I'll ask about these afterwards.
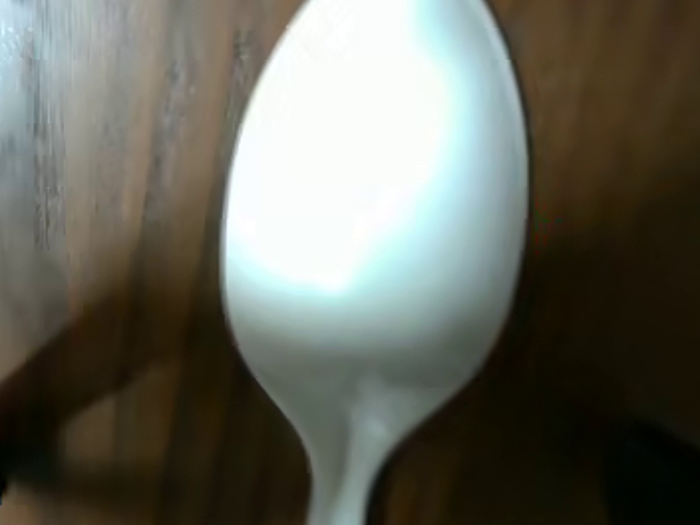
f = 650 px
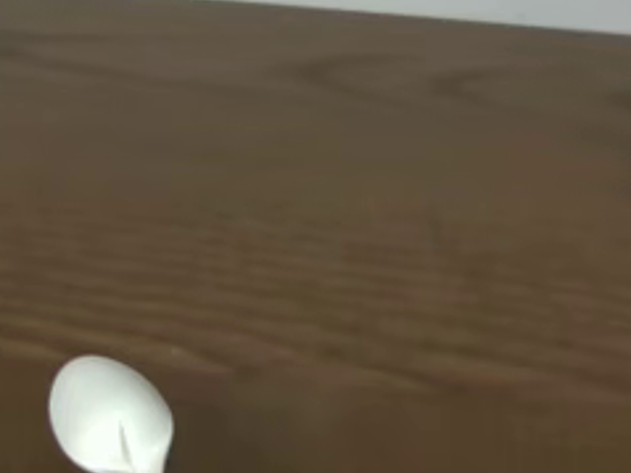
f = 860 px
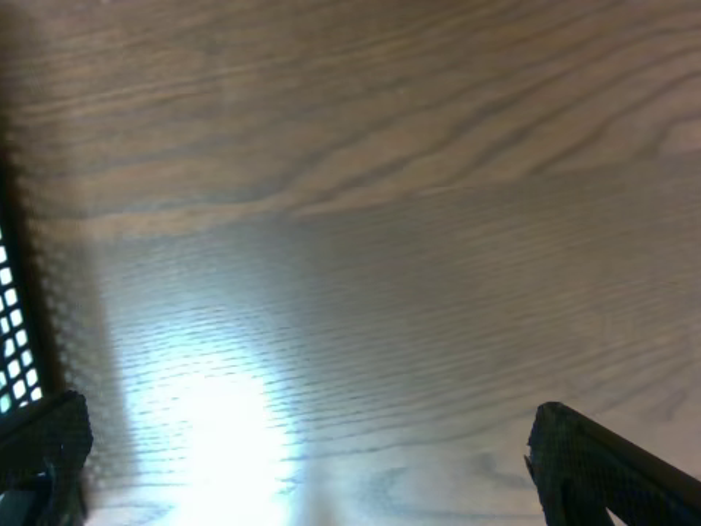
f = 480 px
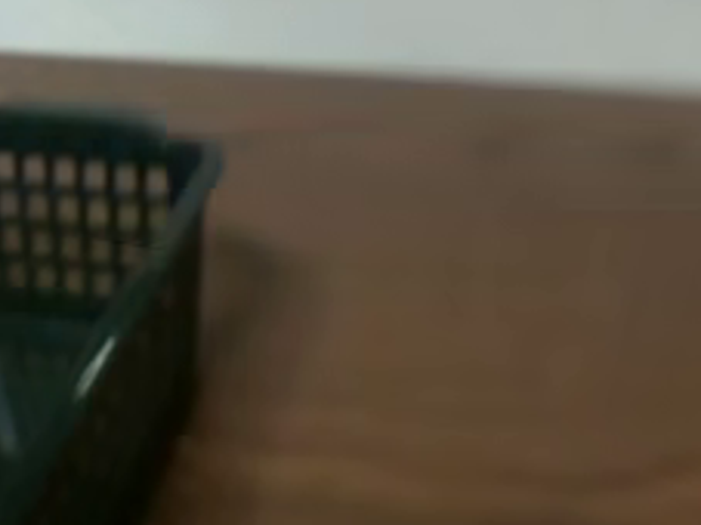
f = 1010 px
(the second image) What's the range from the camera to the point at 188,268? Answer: ~37.1 cm
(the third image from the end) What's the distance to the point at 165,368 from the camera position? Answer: ~32.5 cm
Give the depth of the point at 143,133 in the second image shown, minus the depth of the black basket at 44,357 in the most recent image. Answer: 7.1 cm
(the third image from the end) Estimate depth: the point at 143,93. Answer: ~48.9 cm
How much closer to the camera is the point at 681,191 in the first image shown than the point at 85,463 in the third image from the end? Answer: 19.6 cm
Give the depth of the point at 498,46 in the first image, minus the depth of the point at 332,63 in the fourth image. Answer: -54.5 cm
